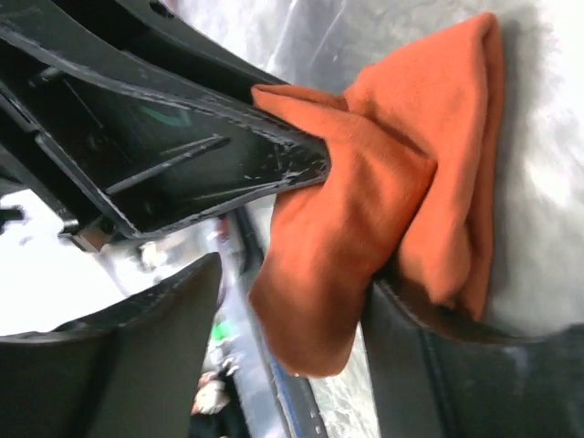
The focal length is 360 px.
(1) How far from the camera would you say point (52, 106) is?
Solution: 11.3 centimetres.
(2) Which is closest to the camera between point (366, 228) and point (128, 198)?
Solution: Point (366, 228).
(3) What's the depth to point (438, 270)?
Solution: 8.6 centimetres.
